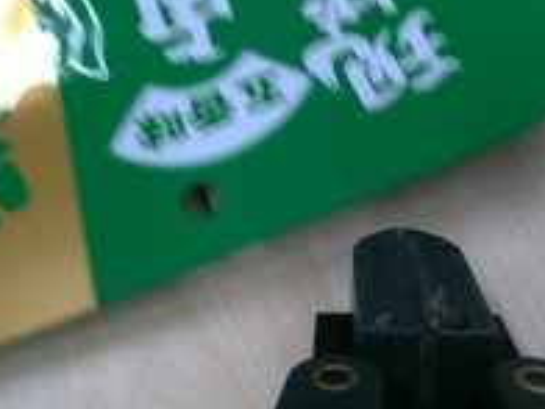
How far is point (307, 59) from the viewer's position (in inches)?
4.91

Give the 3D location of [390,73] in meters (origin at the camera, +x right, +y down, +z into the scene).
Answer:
(0.024, -0.026, 0.120)

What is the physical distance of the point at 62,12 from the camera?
0.458 ft

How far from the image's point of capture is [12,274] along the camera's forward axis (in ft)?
0.38

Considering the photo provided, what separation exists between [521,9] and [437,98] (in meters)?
0.03

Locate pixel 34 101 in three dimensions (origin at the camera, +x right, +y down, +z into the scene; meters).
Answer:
(-0.048, -0.021, 0.132)

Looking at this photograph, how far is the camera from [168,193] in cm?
11.7

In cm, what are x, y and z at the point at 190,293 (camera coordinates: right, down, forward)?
(-1.5, 1.7, 11.7)

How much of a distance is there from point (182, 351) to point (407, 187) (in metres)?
0.05

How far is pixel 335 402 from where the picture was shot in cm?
6.3

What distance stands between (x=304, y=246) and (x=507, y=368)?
0.184 feet

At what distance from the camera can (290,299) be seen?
0.11m

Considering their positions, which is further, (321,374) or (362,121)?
(362,121)

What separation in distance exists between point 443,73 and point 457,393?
2.74 inches

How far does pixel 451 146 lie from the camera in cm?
11.2

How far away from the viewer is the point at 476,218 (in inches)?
4.57

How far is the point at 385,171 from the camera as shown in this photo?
111 millimetres

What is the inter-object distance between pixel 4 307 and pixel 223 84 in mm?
58

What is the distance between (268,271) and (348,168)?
0.082 feet

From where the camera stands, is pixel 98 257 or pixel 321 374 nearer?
pixel 321 374
